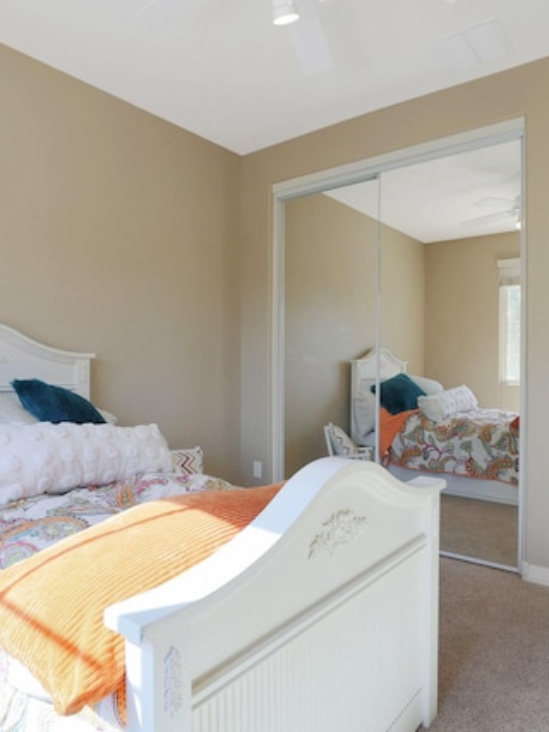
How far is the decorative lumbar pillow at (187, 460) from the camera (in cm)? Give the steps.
Edges: (171, 455), (203, 455)
Real span: about 18.2 cm
Apparent span = 203 - 171 = 32 px
Focal length: about 520 px
Distance = focal length * real span / apparent span = 520 * 18.2 / 32 = 295.8 cm
